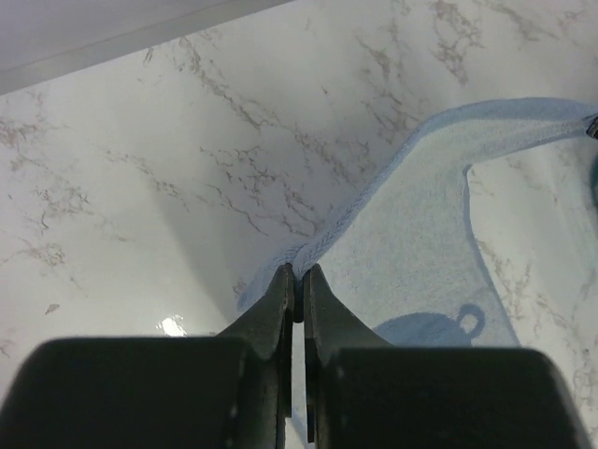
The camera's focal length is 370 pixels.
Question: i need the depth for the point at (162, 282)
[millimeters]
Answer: Roughly 313 mm.

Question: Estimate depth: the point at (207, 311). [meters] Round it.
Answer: 0.32 m.

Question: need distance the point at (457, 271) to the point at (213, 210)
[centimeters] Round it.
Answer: About 25 cm, straight-line.

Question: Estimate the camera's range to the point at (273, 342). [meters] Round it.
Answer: 0.07 m, roughly.

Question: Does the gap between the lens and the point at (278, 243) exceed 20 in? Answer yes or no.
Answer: no

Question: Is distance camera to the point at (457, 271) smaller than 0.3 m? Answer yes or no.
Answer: no

